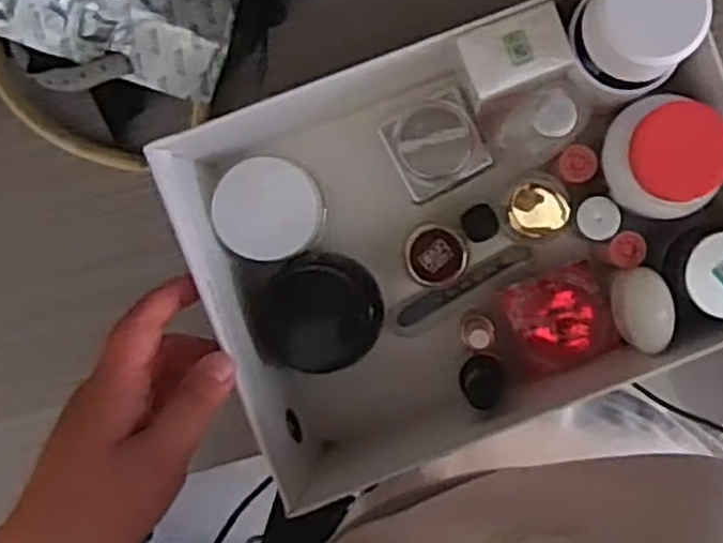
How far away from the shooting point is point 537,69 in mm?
399

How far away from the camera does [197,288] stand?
42.4cm

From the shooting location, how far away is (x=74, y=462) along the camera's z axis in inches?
14.95

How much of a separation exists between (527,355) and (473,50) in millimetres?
185

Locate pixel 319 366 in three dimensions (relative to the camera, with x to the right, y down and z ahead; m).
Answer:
(-0.021, 0.056, 0.499)

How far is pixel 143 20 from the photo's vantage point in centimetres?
47.6

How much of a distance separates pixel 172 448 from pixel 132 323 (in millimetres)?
63

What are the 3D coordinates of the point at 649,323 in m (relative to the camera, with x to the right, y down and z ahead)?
(0.156, 0.028, 0.415)

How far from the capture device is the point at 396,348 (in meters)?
0.542

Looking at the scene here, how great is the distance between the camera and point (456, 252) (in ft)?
1.573

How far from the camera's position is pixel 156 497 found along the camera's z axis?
0.390 m

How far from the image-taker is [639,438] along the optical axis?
519 millimetres

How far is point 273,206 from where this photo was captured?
0.466m

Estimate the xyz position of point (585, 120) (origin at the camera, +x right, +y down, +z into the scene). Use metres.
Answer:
(0.128, -0.086, 0.438)
